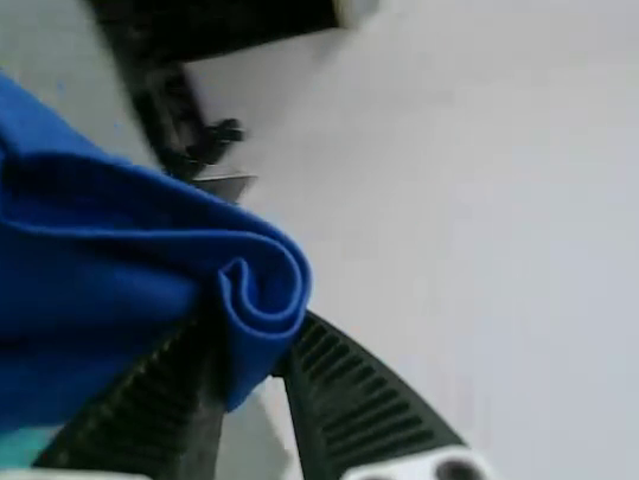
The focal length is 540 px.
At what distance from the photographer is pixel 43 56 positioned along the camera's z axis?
39.8 centimetres

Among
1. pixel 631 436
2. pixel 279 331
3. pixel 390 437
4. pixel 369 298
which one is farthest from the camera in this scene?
pixel 369 298

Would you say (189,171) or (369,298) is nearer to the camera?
(369,298)

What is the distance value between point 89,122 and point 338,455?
0.415 meters

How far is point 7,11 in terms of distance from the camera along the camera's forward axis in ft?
1.211

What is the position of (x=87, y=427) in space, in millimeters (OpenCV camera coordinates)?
(-39, 31, 90)

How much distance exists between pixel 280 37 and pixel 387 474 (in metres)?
1.887

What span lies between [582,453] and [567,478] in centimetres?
3.5

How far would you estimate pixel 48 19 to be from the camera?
1.331ft

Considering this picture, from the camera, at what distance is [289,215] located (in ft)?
4.114

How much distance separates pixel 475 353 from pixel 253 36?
1449mm

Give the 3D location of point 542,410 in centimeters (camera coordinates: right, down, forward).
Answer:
(26.2, 20.1, 65.0)

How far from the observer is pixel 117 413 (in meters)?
0.094

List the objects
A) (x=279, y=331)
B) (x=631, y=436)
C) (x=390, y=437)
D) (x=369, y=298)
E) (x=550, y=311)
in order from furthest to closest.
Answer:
(x=369, y=298) > (x=550, y=311) > (x=631, y=436) > (x=279, y=331) > (x=390, y=437)

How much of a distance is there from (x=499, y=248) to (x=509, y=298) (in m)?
0.123

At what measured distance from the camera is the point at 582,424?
0.620 metres

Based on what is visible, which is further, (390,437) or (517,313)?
(517,313)

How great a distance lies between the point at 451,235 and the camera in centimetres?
98.1

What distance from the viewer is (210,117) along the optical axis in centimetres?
187.2

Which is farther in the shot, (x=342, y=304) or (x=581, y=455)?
(x=342, y=304)

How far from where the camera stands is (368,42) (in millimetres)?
1666

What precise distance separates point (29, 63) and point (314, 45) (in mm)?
1480

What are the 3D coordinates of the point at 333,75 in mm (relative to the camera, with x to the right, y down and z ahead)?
(45, -525, 1717)
